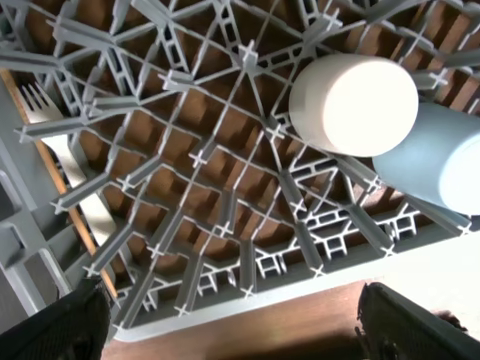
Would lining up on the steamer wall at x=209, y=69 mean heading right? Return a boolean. No steamer wall in view, so I can't say.
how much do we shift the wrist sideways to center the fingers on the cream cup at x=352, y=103 From here, 6.8 cm to the right.
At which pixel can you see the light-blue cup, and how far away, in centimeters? x=459, y=159, 19.5 cm
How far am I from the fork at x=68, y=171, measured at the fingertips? Around 25.5 cm to the fork at x=68, y=171.
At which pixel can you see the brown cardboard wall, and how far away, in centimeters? This image doesn't seem to have a brown cardboard wall in it.
